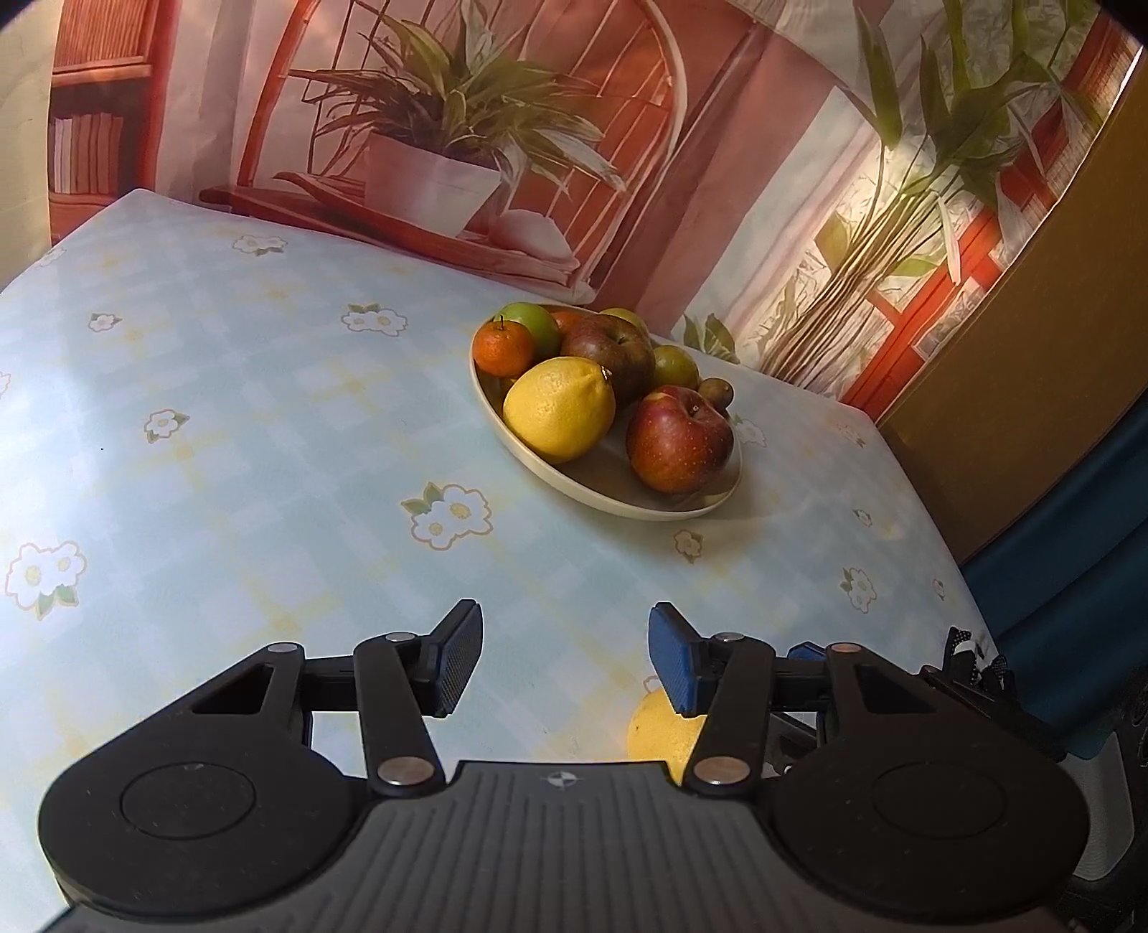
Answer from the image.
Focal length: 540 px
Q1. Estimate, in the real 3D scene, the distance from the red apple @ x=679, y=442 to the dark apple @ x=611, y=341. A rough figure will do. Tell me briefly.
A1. Close to 75 millimeters.

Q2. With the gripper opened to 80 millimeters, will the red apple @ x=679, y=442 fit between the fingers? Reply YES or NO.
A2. YES.

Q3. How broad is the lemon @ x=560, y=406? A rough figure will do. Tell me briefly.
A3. 55 millimeters wide.

